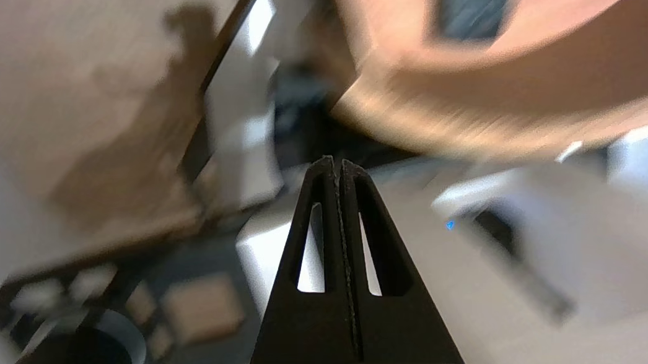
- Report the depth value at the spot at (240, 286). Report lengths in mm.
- 375 mm from the camera.
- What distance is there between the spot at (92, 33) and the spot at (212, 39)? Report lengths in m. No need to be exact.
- It's about 0.24 m.
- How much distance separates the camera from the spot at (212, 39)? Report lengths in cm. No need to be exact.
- Depth: 85 cm.
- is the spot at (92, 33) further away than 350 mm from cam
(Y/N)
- Y
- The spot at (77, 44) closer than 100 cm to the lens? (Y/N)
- Y
